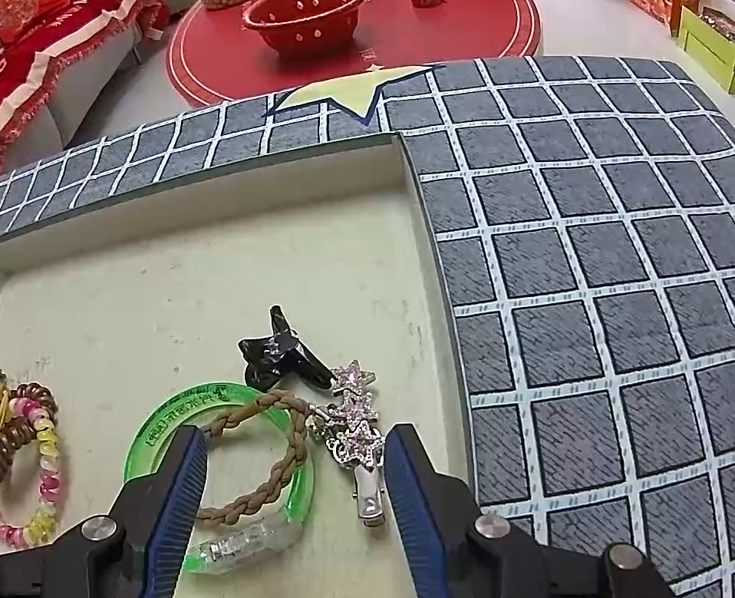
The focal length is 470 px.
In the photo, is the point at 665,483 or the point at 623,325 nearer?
the point at 665,483

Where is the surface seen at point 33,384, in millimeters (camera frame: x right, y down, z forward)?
(-166, 42, 190)

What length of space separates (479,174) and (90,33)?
1.693m

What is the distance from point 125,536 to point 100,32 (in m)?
1.858

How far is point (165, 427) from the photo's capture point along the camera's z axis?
0.562 feet

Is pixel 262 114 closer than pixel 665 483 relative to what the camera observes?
No

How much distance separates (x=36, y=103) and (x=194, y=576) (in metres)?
1.392

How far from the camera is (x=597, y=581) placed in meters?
0.066

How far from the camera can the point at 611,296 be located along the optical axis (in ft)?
0.628

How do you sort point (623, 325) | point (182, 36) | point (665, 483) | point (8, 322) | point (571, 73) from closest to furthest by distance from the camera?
1. point (665, 483)
2. point (623, 325)
3. point (8, 322)
4. point (571, 73)
5. point (182, 36)

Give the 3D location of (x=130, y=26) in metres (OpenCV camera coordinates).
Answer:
(-0.969, -1.210, 1.613)

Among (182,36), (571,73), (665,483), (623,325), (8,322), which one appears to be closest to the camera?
(665,483)

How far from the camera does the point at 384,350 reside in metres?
0.192

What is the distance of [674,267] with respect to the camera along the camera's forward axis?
19.4 centimetres

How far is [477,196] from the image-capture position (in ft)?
0.776

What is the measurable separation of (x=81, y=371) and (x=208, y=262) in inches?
3.48

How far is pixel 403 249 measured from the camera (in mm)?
221

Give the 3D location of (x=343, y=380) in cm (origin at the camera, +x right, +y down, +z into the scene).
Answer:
(-0.9, 3.0, 17.4)

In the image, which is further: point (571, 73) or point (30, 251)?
point (571, 73)

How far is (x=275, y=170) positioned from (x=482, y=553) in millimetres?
204

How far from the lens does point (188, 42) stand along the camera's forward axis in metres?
0.761

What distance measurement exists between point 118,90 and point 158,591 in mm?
2133

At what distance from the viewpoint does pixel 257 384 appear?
0.176m
